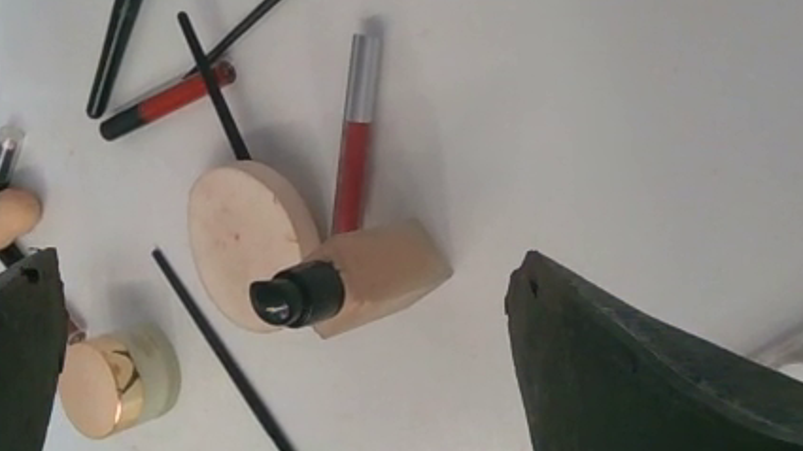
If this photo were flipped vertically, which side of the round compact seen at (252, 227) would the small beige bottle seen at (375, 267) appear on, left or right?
right
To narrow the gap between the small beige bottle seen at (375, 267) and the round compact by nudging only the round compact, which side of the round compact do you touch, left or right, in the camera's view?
left
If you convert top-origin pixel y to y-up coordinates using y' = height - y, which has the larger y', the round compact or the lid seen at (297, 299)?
the round compact
